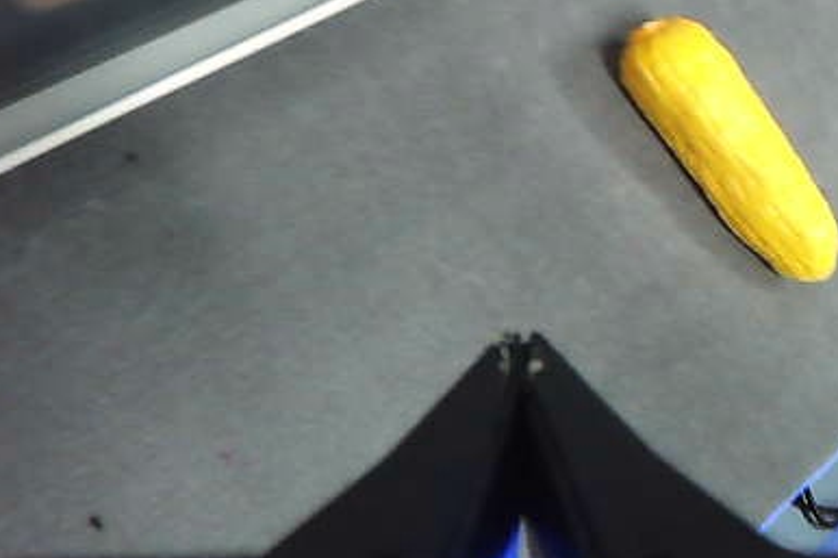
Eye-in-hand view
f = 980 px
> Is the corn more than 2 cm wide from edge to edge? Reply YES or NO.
YES
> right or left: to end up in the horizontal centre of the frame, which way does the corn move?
left
